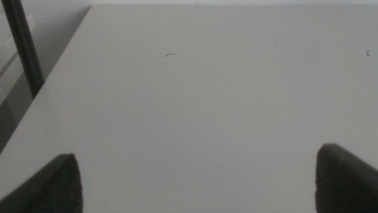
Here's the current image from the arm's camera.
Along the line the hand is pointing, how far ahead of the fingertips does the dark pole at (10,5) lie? 31.5 centimetres from the fingertips.
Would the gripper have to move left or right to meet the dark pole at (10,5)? Confirmed: left.
